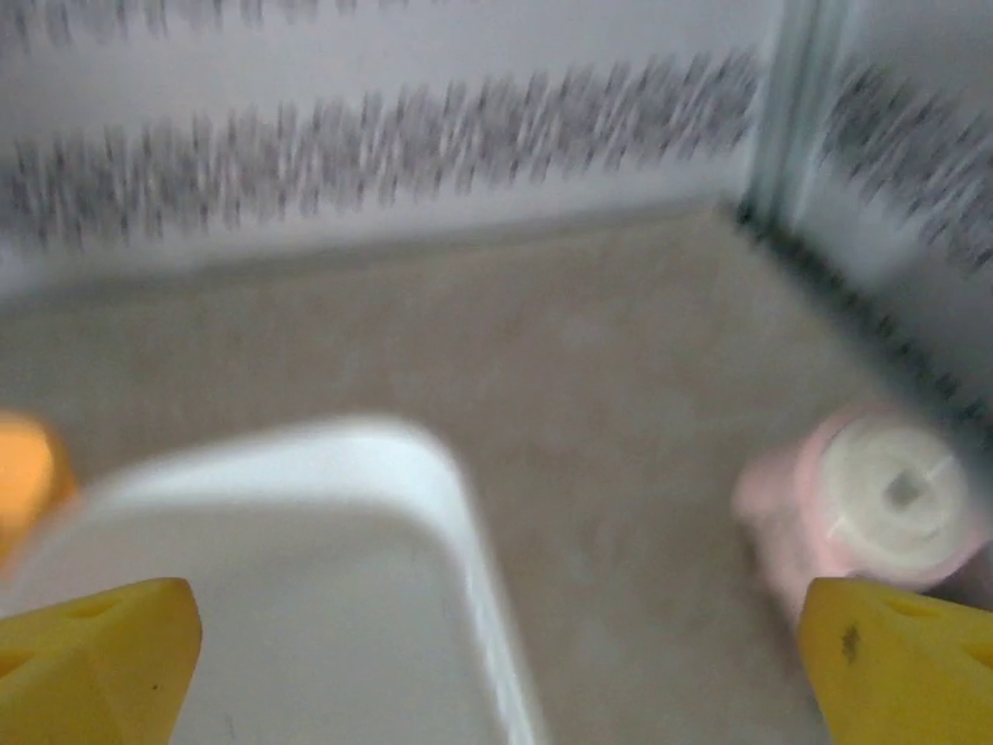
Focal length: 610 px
How far forward is the white plastic tub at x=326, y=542, measured from the fingertips along where the gripper points in cm? Return JSON.
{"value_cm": 14.6}
hmm, the white plastic tub... left of my hand or right? Return JSON.
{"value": "left"}
